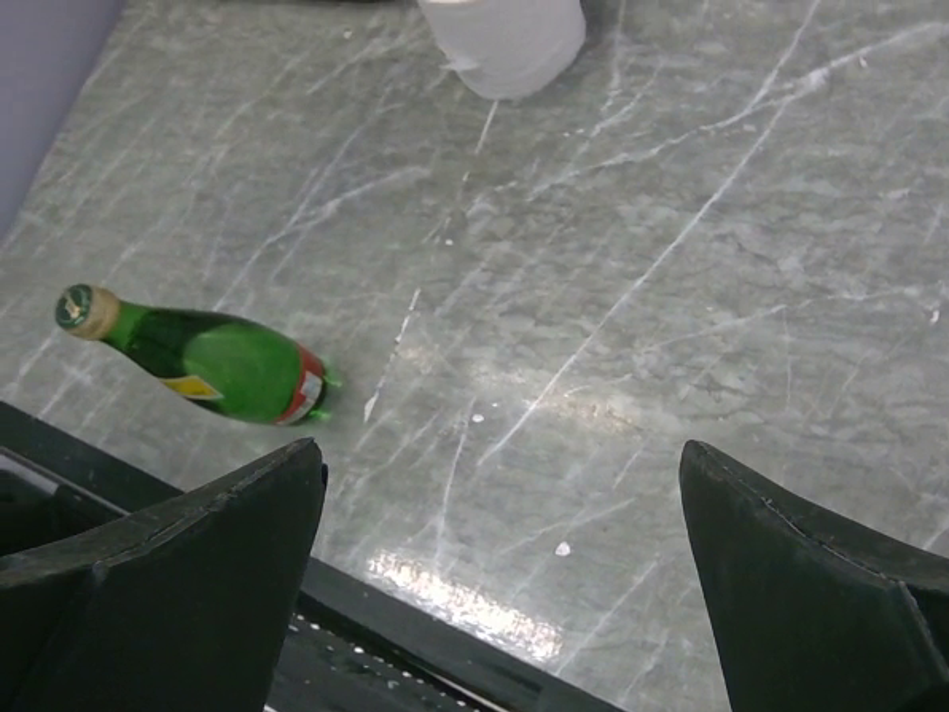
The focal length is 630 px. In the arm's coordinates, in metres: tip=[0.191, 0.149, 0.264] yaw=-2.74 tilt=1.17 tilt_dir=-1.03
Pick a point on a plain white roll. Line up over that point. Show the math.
Plain white roll: pixel (507, 48)
Where the gripper would land: (648, 516)
Error right in the picture ≈ -0.076 m
Error up in the picture ≈ 0.330 m
Picture right, in the arm's axes = (cos(yaw), sin(yaw)) = (cos(-2.74), sin(-2.74)) = (-0.920, -0.391)
Picture up, in the arm's axes = (-sin(yaw), cos(yaw)) = (0.391, -0.920)
Move = error right × picture right + error up × picture up = -0.076 × (-0.920, -0.391) + 0.330 × (0.391, -0.920) = (0.199, -0.274) m
New position = tip + move = (0.191, 0.149) + (0.199, -0.274) = (0.390, -0.125) m
Length of the move = √(0.199² + (-0.274)²) = 0.339 m
Lined up already (within 0.02 m)? 0.339 ≥ 0.02, so no
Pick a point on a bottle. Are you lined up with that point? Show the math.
Bottle: pixel (234, 367)
Where the gripper would land: (648, 516)
Error right in the picture ≈ -0.240 m
Error up in the picture ≈ 0.091 m
Picture right, in the arm's axes = (cos(yaw), sin(yaw)) = (cos(-2.74), sin(-2.74)) = (-0.920, -0.391)
Picture up, in the arm's axes = (-sin(yaw), cos(yaw)) = (0.391, -0.920)
Move = error right × picture right + error up × picture up = -0.240 × (-0.920, -0.391) + 0.091 × (0.391, -0.920) = (0.256, 0.010) m
New position = tip + move = (0.191, 0.149) + (0.256, 0.010) = (0.447, 0.159) m
Length of the move = √(0.256² + 0.010²) = 0.256 m
Lined up (within 0.02 m)? 0.256 ≥ 0.02, so no
